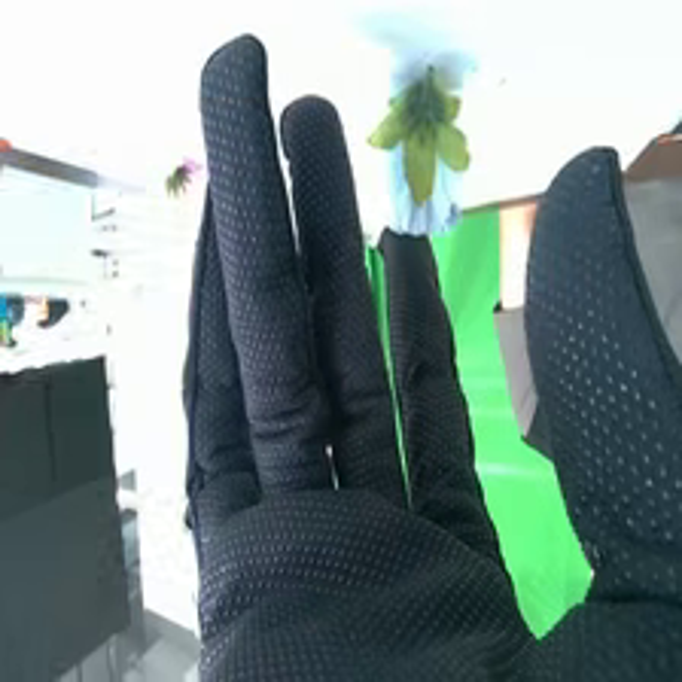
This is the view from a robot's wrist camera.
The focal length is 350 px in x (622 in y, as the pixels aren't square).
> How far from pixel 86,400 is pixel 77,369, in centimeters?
4.2 centimeters.
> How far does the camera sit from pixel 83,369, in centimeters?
74.7 centimeters.
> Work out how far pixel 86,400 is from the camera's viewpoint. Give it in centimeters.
74.9 centimeters.
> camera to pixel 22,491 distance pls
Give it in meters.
0.658 meters.
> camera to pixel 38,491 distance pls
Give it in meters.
0.675 meters.
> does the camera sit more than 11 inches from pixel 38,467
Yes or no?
Yes.
